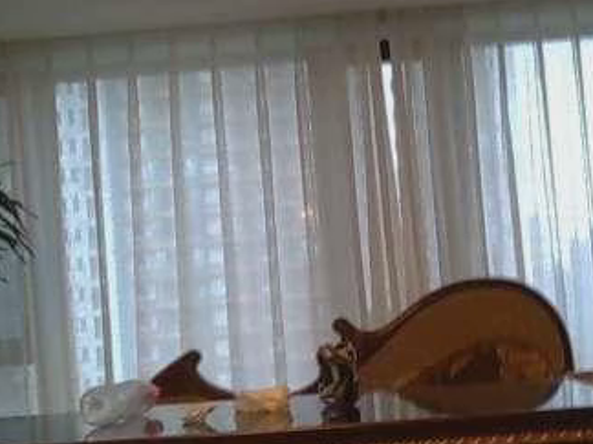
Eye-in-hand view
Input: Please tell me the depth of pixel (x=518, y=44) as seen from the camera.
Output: The range from the camera to pixel (x=518, y=44) is 3.22 m.
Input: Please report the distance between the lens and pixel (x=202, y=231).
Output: From where the picture was taken, pixel (x=202, y=231) is about 3.22 m away.
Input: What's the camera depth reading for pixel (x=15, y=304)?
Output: From the viewpoint of this photo, pixel (x=15, y=304) is 3.29 m away.
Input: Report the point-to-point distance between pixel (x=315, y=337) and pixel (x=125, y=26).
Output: Straight-line distance, pixel (x=315, y=337) to pixel (x=125, y=26): 1.50 m.
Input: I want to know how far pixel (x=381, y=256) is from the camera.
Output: Relative to the camera, pixel (x=381, y=256) sits at a depth of 3.13 m.
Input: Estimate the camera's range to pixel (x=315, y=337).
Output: Relative to the camera, pixel (x=315, y=337) sits at a depth of 3.07 m.
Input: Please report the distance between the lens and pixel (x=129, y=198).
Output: Pixel (x=129, y=198) appears at a camera distance of 3.28 m.
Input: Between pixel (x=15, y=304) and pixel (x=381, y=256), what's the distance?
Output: Pixel (x=15, y=304) and pixel (x=381, y=256) sit about 1.64 m from each other.
